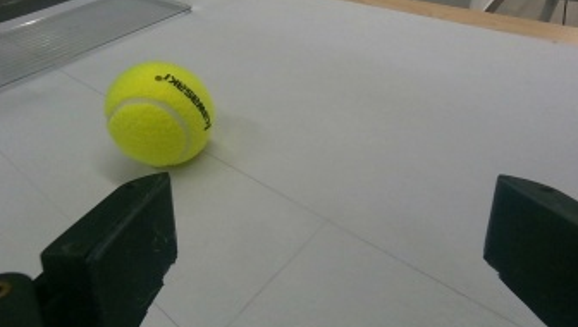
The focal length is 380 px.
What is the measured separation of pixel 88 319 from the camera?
0.207ft

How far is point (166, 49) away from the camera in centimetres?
40.6

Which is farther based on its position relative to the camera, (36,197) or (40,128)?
(40,128)

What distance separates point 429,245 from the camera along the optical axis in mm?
194

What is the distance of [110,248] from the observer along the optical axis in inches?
2.59

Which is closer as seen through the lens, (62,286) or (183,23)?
(62,286)

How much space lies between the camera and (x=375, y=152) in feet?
0.831

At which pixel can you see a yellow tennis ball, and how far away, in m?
(160, 112), 0.217 m

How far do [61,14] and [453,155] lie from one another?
1.749 feet

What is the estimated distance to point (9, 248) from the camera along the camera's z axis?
0.709ft

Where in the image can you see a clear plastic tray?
(52, 31)

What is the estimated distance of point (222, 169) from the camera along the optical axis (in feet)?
0.828

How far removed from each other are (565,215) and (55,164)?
30.0cm

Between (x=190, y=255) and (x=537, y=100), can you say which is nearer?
(x=190, y=255)

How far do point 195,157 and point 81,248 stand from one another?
0.676 ft

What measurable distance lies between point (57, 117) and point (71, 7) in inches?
11.62

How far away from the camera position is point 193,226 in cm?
21.7

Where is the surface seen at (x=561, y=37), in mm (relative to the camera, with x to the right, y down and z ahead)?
(296, -137, 400)

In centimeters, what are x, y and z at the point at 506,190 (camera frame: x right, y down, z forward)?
(5.0, 0.6, 8.5)
